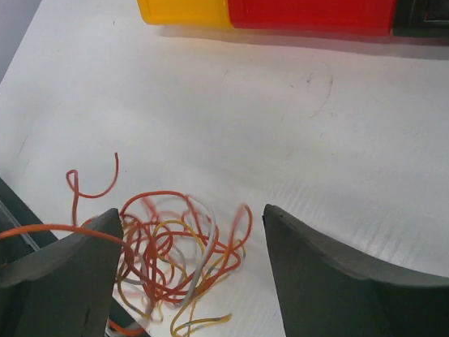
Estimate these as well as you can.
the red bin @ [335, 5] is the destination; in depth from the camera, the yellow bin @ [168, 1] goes closer
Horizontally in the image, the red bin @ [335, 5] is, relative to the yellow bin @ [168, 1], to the right.
